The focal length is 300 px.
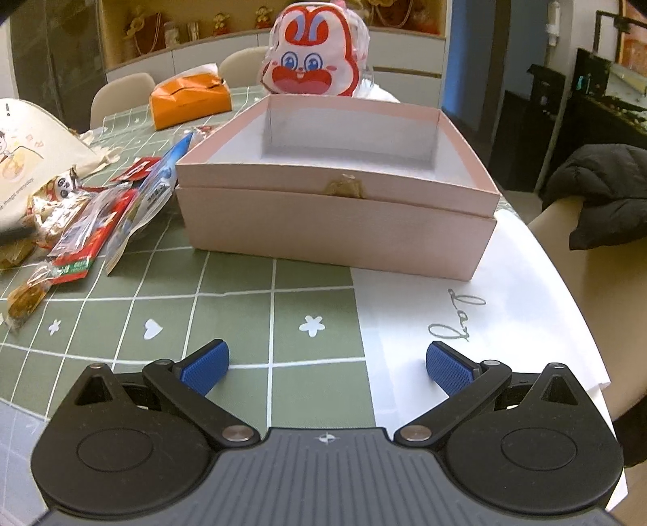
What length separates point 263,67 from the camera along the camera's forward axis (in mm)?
487

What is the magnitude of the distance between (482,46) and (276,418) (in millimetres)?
3275

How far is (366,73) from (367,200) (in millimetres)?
424

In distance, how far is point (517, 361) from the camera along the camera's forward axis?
143 mm

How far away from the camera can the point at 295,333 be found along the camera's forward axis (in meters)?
0.16

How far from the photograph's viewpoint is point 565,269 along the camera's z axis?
1.346ft

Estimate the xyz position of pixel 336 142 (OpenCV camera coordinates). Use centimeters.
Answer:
(1.1, -14.6, 31.7)

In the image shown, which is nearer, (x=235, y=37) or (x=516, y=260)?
(x=516, y=260)

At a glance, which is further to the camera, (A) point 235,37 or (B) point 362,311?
(A) point 235,37

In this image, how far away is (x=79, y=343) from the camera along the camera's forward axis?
0.15 m

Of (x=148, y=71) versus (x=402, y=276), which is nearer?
(x=402, y=276)

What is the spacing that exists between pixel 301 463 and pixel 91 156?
52.1cm

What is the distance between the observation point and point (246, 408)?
13.0cm

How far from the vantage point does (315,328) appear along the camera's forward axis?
16.3cm

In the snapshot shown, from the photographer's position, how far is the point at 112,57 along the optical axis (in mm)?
940

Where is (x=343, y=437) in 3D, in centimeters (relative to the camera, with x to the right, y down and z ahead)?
(0.4, 3.4, 5.6)

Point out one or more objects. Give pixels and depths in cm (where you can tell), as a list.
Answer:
- blue packet [155,194]: 17.8 cm
- orange box [190,100]: 44.4 cm
- panda-printed sweet [64,183]
- pink box [335,226]: 17.6 cm
- green checked tablecloth [243,307]: 17.2 cm
- rabbit-face pouch [316,52]: 42.2 cm

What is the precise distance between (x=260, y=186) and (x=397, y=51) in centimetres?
133.1
